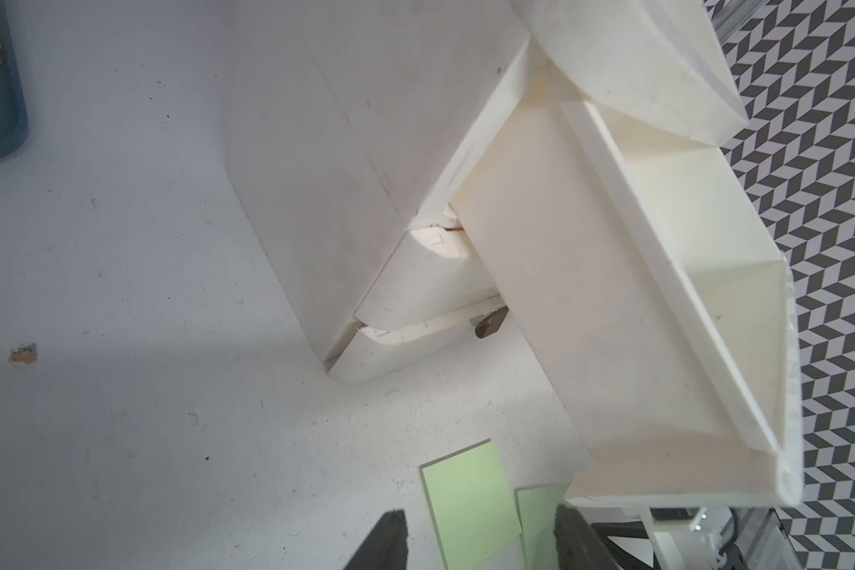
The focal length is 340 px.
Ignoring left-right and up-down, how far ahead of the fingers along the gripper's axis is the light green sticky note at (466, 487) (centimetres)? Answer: 13.6
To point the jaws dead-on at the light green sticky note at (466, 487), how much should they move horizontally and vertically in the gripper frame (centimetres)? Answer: right by 0.1 and down by 16.0
